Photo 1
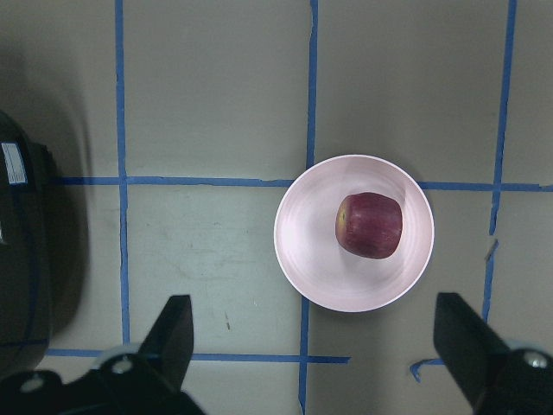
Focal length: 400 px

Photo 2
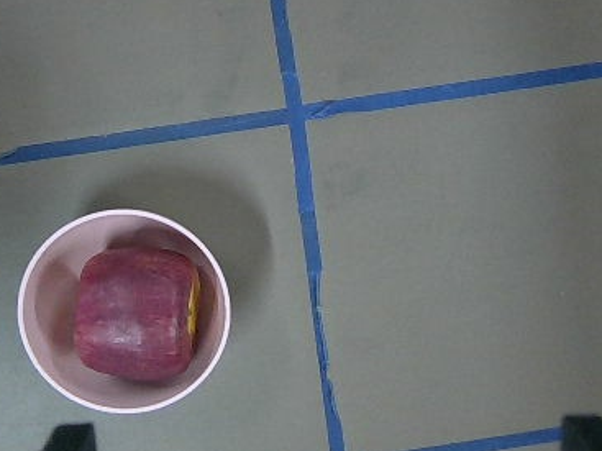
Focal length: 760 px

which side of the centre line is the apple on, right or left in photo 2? left
